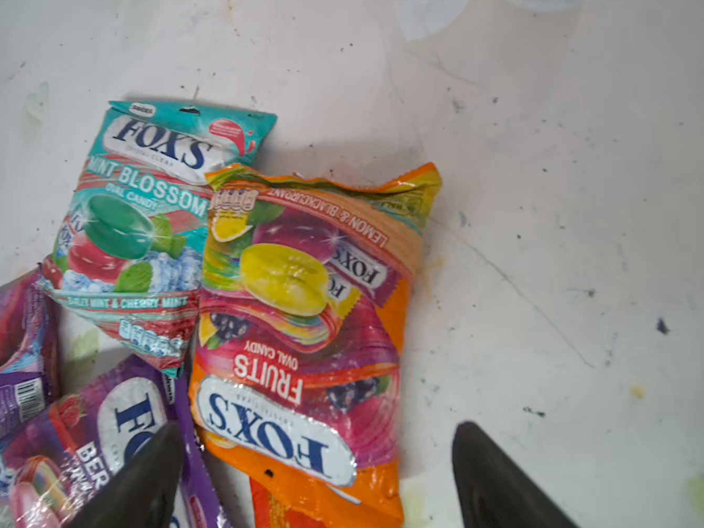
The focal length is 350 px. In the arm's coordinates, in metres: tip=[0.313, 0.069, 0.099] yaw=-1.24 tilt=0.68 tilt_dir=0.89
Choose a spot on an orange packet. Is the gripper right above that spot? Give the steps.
Orange packet: at (303, 344)
Where the gripper would land: (370, 381)
Offset right in the picture ≈ -0.032 m
Offset up in the picture ≈ 0.011 m
Picture right, in the arm's axes = (cos(yaw), sin(yaw)) = (cos(-1.24), sin(-1.24)) = (0.325, -0.946)
Picture up, in the arm's axes = (-sin(yaw), cos(yaw)) = (0.946, 0.325)
Move = offset right × picture right + offset up × picture up = -0.032 × (0.325, -0.946) + 0.011 × (0.946, 0.325) = (0.000, 0.034) m
New position = tip + move = (0.313, 0.069) + (0.000, 0.034) = (0.313, 0.103) m
Distance to move = √(0.000² + 0.034²) = 0.034 m
Lined up (within 0.02 m)? 0.034 ≥ 0.02, so no
